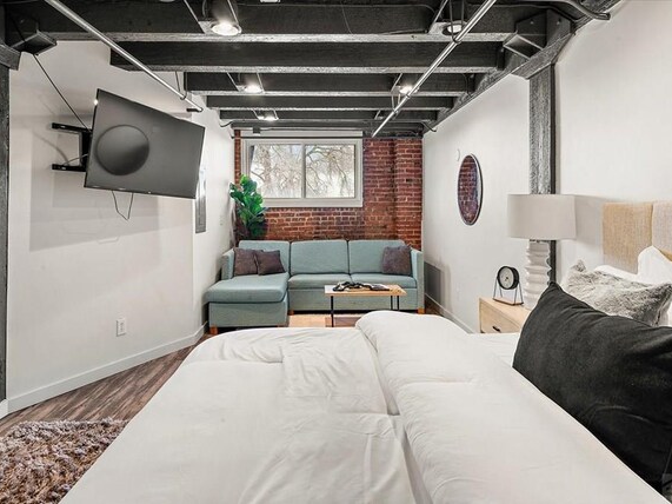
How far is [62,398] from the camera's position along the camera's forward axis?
116 inches

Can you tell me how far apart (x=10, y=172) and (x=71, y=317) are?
104cm

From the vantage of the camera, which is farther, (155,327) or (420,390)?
(155,327)

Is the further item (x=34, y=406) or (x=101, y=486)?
(x=34, y=406)

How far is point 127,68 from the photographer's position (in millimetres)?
3457

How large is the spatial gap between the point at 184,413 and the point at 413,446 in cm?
63

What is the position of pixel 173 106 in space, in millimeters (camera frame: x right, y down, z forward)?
(-1491, -1333, 4025)

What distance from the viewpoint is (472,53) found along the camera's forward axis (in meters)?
3.39

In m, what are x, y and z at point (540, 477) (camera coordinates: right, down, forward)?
(0.38, 0.42, 0.83)

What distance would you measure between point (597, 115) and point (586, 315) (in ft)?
5.47

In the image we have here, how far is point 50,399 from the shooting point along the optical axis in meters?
2.92

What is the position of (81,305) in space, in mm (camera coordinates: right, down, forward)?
(-1840, 387, 3168)

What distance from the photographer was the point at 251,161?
6.46 meters

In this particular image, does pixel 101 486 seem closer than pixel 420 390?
Yes

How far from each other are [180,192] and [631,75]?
126 inches

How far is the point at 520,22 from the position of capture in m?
2.78

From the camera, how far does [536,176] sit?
10.2ft

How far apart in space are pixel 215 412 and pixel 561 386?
0.96m

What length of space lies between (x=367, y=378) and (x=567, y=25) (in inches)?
96.7

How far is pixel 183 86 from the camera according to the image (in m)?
4.04

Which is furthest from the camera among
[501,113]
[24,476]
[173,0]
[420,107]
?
[420,107]

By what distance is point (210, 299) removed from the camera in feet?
15.0

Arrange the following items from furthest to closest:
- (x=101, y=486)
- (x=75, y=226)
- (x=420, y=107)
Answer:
(x=420, y=107) > (x=75, y=226) > (x=101, y=486)
